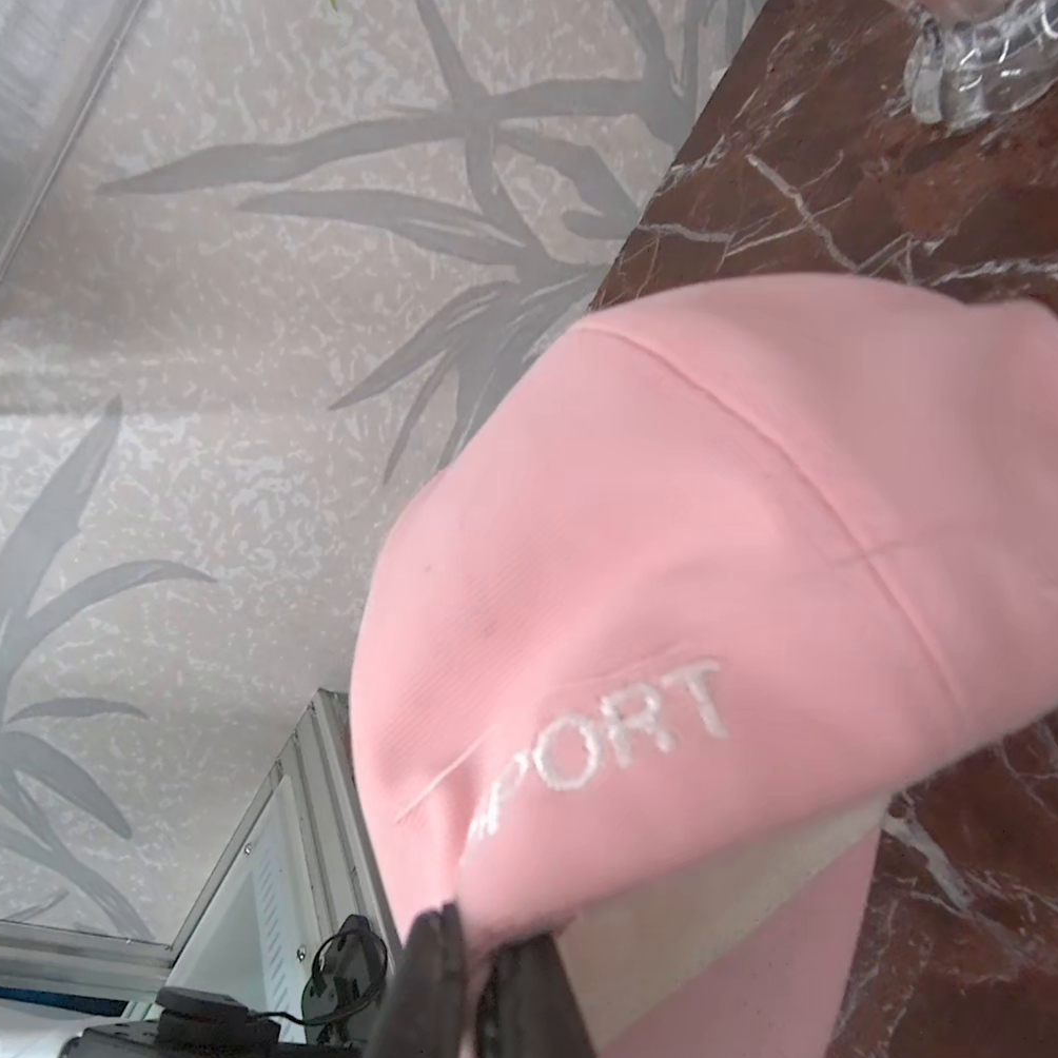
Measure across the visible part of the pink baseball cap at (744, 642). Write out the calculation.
Real span ≈ 8.4 cm
Opposite edges: (478, 434), (918, 779)
Span in pixels = √((918 − 478)² + (779 − 434)²) = 559 px
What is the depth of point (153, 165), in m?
0.461
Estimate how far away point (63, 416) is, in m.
0.495
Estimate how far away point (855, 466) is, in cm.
9.8
